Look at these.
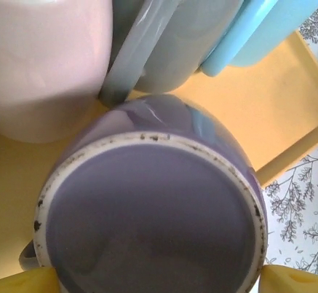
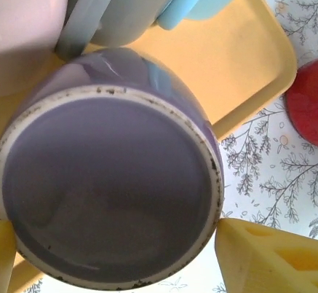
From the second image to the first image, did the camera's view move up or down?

up

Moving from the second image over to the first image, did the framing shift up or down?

up

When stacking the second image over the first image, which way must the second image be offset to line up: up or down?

down

